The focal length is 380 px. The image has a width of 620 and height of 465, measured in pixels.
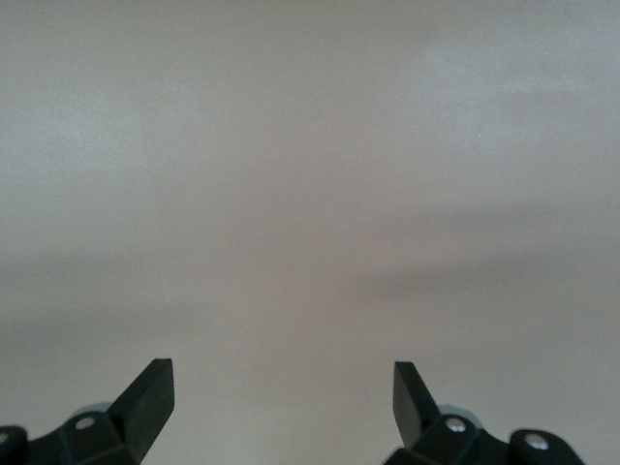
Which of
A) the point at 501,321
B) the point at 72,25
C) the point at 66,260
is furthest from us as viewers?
the point at 501,321

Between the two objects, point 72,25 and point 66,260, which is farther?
point 66,260

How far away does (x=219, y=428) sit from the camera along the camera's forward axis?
1.691 ft

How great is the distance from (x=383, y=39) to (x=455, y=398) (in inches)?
18.95

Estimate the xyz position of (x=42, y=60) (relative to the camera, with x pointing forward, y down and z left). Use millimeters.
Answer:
(433, -202, 315)

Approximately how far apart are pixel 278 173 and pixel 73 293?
0.306 meters

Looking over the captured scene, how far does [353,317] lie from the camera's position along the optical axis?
49.5cm

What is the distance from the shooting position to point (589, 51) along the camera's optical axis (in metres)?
0.454

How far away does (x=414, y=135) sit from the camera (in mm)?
462

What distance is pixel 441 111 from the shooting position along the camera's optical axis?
1.507 feet

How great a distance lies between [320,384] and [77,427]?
1.440 ft

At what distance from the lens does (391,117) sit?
1.504ft

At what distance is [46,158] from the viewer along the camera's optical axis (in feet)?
1.480

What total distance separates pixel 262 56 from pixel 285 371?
0.401 m

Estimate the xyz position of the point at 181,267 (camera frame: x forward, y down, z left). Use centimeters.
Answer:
(47.8, 4.3, 16.7)

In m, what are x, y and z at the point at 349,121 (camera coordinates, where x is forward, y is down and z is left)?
(0.457, -0.137, -0.045)

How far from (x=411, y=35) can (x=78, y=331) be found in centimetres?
56.1

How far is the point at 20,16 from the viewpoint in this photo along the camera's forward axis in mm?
425

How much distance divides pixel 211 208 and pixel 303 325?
0.192 m

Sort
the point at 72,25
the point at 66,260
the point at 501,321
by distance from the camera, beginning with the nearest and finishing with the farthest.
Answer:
1. the point at 72,25
2. the point at 66,260
3. the point at 501,321

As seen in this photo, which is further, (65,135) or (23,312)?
(23,312)

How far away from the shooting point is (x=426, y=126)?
0.461 metres
